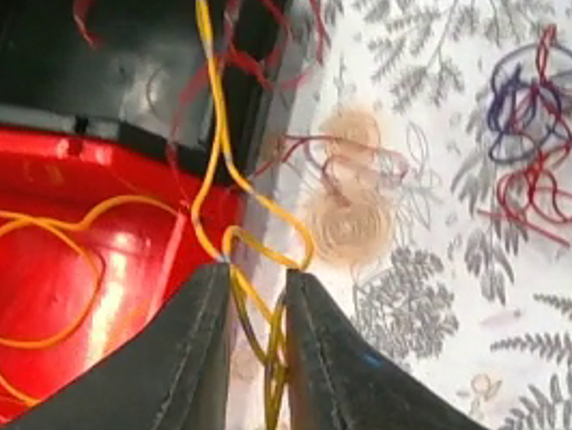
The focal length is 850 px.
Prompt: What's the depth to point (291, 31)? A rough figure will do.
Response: 419 mm.

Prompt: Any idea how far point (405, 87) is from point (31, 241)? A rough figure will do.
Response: 198 mm.

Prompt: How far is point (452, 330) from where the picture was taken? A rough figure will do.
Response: 363 mm.

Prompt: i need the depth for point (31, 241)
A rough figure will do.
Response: 416 mm.

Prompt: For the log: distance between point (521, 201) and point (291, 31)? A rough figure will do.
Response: 140 mm.

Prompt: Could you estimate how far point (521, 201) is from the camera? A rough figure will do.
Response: 371 mm.

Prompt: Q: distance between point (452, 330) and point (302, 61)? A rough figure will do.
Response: 148 mm.

